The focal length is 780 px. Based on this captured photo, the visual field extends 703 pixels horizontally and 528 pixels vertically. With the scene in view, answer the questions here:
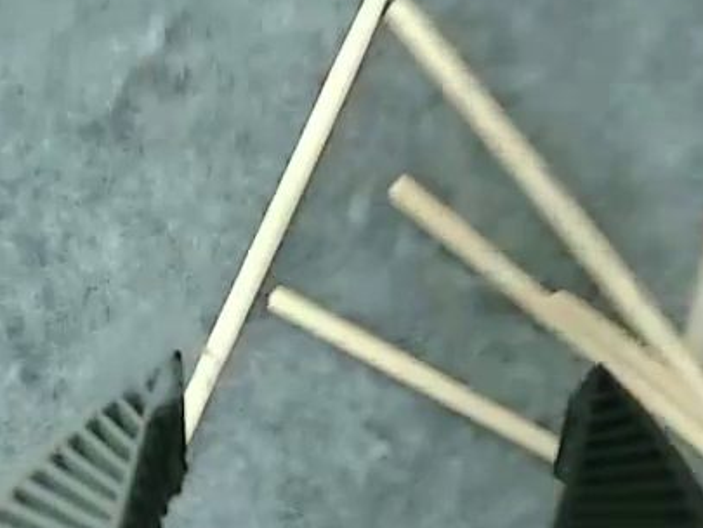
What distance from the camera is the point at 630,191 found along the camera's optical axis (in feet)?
0.653

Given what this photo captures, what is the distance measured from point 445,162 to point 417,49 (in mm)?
27

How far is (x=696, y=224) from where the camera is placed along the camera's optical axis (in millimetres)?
202

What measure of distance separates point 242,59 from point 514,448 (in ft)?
0.377

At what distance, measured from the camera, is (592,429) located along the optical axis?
110 millimetres

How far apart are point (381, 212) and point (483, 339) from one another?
0.040 meters

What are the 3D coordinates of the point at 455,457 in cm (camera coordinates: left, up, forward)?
(-2.5, -4.8, 19.5)

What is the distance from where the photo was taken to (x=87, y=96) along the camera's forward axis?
180 mm

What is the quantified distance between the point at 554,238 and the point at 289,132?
0.227 feet

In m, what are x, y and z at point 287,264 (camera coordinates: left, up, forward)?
(0.015, 0.000, 0.188)

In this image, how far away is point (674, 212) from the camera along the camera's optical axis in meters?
0.201

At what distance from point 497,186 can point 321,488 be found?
85mm

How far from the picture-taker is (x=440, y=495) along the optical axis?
19.5cm

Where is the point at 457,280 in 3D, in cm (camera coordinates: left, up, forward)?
(-2.5, -0.4, 19.3)

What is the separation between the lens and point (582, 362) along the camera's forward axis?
0.197m

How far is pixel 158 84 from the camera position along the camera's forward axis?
182 mm

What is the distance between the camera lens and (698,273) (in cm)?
20.1

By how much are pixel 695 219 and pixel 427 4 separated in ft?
0.274
